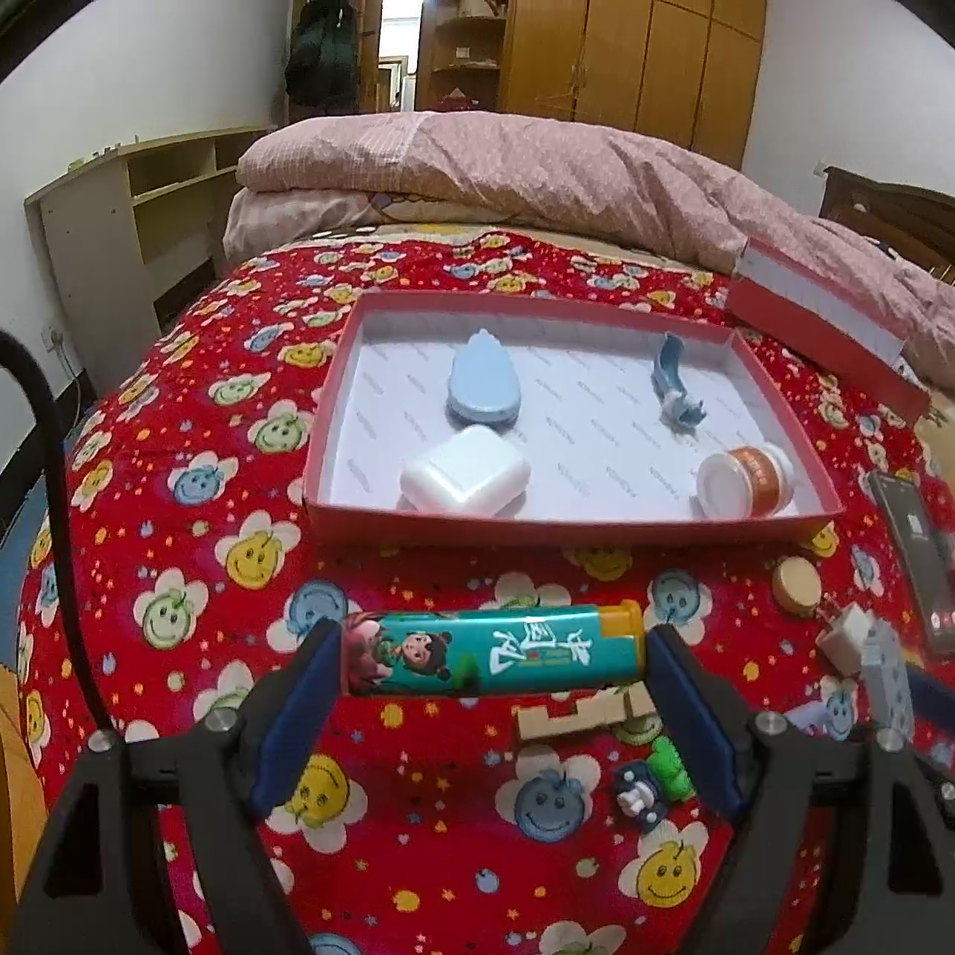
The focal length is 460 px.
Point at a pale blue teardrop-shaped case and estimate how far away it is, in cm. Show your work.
Pixel: (484, 383)
Opposite edges: (450, 375), (517, 378)
Size in the image = √((517 - 450)² + (378 - 375)²) = 67 px
Actual size ≈ 3.9 cm
Depth = focal length × actual size / size in the image = 460 × 3.9 / 67 = 26.8 cm
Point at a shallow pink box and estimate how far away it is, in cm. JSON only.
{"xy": [612, 473], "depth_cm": 23.7}
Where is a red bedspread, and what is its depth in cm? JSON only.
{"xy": [204, 570], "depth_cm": 17.8}
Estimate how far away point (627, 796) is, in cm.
13.5
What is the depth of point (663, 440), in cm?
25.8
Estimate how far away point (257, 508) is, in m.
0.20
